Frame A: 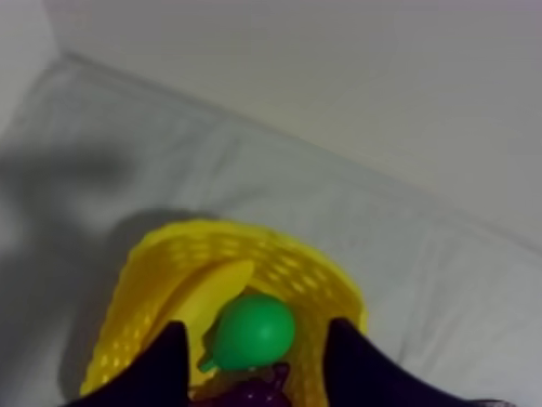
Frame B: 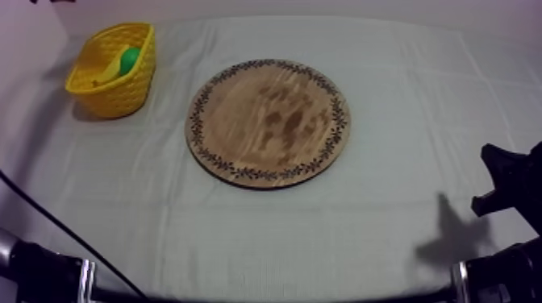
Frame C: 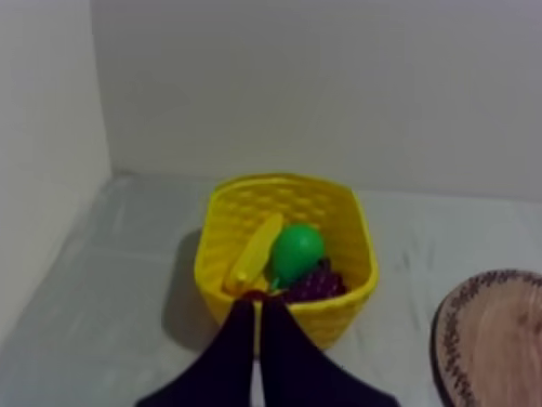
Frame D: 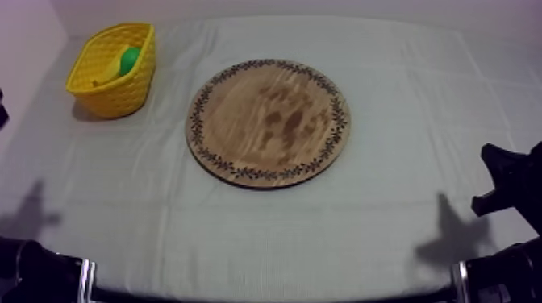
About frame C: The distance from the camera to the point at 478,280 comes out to 54 centimetres.
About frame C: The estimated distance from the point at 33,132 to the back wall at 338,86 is 46 centimetres.
